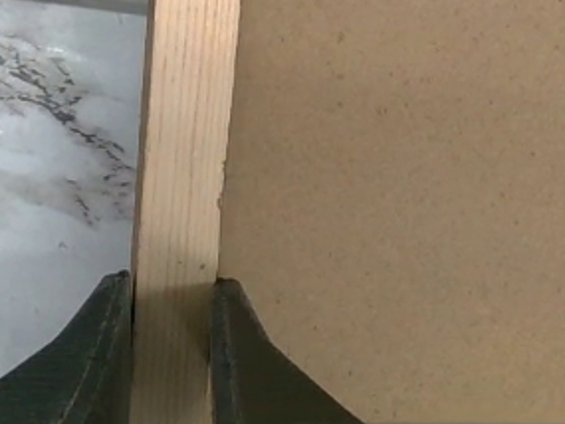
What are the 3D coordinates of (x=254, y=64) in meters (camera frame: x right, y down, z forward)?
(-0.006, -0.029, 0.154)

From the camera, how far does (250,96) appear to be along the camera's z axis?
155 millimetres

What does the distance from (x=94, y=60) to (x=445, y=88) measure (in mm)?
76

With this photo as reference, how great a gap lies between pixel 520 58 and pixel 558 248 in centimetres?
4.2

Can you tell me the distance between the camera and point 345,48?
0.518 feet

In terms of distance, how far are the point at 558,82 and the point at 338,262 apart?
6.0cm

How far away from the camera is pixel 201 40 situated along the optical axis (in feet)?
0.44

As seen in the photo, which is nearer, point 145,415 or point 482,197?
point 145,415

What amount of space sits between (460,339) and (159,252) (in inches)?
2.85

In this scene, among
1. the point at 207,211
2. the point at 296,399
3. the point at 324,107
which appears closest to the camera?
the point at 296,399

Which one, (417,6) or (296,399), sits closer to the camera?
(296,399)

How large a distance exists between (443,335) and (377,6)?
0.232 ft

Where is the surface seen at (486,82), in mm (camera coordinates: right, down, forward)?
(42, -27, 165)

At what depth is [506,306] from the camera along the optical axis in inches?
6.80

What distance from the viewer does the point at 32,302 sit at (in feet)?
0.57

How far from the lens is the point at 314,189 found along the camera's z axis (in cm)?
16.0

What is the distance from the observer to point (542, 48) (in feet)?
0.55

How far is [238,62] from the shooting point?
0.15 m

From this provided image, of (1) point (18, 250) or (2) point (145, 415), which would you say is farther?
(1) point (18, 250)

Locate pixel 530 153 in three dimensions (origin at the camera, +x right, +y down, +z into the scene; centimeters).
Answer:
(5.2, -1.2, 16.9)

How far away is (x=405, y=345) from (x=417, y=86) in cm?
5.5

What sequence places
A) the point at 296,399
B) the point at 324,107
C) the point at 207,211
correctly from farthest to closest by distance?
the point at 324,107
the point at 207,211
the point at 296,399

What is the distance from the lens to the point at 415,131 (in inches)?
6.42
